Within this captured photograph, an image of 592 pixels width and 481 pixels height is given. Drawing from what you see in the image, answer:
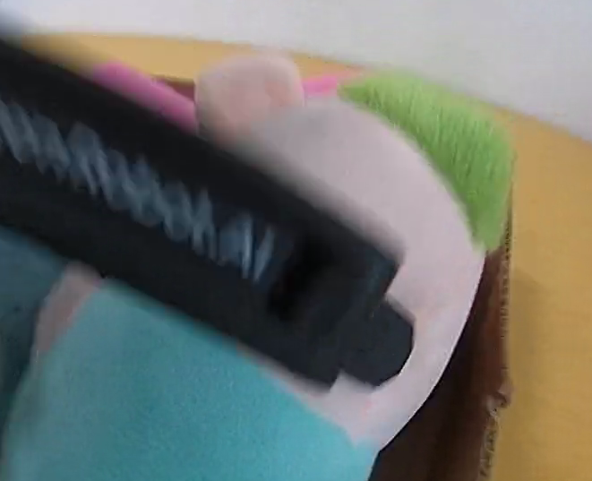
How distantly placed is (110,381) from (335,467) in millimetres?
53

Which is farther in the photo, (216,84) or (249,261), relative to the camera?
(216,84)

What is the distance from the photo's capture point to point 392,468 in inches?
9.02

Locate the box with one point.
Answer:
(458,479)

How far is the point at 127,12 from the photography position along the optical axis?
0.900m

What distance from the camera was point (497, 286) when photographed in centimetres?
22.4

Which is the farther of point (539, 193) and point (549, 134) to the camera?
point (549, 134)

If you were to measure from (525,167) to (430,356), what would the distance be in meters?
0.505

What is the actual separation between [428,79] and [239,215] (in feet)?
2.611

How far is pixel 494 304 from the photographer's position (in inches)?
8.60

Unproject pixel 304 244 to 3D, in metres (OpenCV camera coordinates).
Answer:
(0.001, 0.000, 0.071)

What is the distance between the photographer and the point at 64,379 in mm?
117

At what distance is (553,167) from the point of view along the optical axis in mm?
591

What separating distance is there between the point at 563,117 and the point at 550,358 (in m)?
0.544

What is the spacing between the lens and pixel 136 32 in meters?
0.919

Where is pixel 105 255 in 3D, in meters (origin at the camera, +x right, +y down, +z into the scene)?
(-0.021, 0.001, 0.060)

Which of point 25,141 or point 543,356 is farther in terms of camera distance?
point 543,356

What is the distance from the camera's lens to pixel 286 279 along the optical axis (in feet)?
0.237
